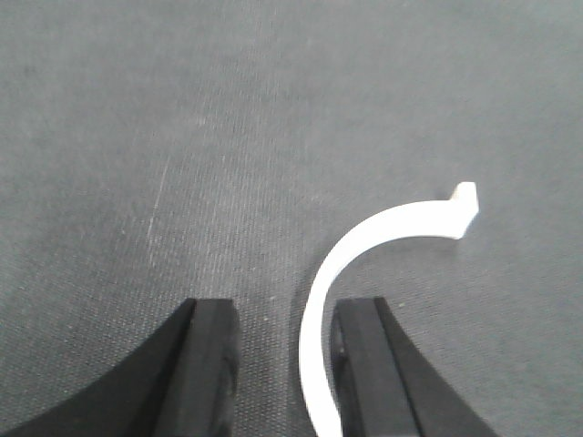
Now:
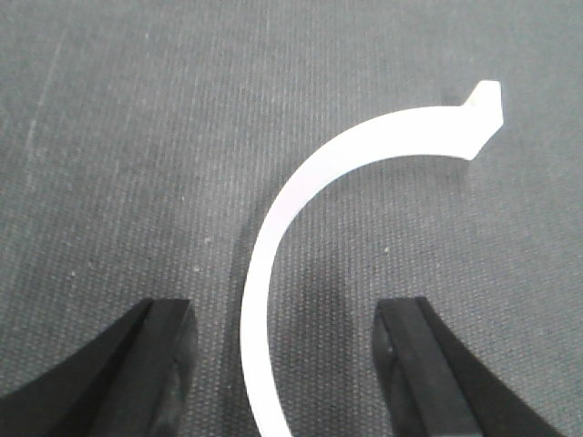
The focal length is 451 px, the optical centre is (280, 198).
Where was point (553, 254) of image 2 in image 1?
[528, 308]
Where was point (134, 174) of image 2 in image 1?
[220, 253]
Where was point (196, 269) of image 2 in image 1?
[265, 318]
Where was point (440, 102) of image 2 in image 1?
[434, 197]
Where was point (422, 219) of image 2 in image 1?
[426, 283]
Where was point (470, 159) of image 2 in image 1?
[458, 238]
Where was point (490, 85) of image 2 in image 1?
[468, 185]
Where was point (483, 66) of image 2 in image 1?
[464, 170]
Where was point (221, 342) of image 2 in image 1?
[286, 371]
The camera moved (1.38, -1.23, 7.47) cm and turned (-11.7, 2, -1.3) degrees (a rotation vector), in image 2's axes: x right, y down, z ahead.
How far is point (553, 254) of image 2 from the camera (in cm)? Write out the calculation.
Match in image 1: (528, 308)
Lens distortion: small
Corrected for the turn = (528, 308) rotated by (11.7, -2, 1.3) degrees = (500, 218)
Parallax in x = 500 − 553 = -53 px
Pixels from centre = 500 − 280 = 220 px
Depth = (focal length × move right − pixels from centre × move ahead) / parallax = (451 × 1.38 − 220 × 7.47) / (-53) = (622.38 − 1643.4) / (-53) = -1021.02 / (-53) = 19.3 cm
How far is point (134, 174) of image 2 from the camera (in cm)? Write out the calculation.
Match in image 1: (220, 253)
Lens distortion: small
Corrected for the turn = (220, 253) rotated by (11.7, -2, 1.3) degrees = (204, 159)
Parallax in x = 204 − 134 = 70 px
Pixels from centre = 204 − 280 = -76 px
Depth = (focal length × move right − pixels from centre × move ahead) / parallax = (451 × 1.38 − (-76) × 7.47) / 70 = (622.38 − (-567.72)) / 70 = 1190.1 / 70 = 17.0 cm
